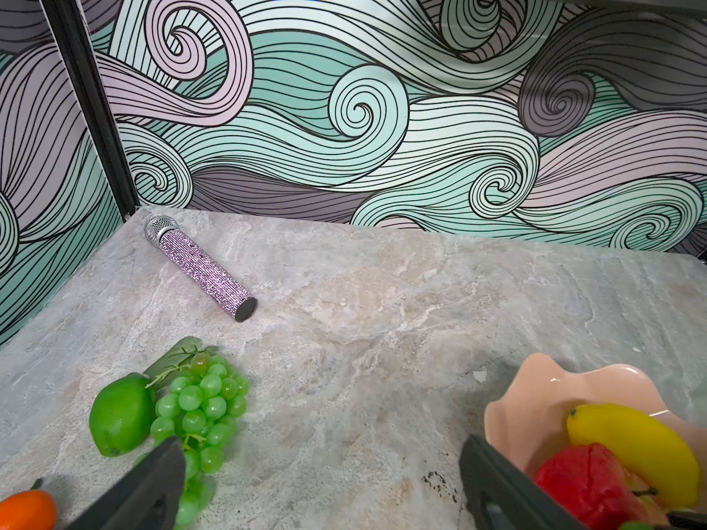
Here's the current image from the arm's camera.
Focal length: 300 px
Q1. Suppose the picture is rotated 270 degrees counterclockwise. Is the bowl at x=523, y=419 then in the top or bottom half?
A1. bottom

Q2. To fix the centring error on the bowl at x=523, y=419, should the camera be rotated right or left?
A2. right

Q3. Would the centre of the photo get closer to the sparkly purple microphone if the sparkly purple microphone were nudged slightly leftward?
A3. no

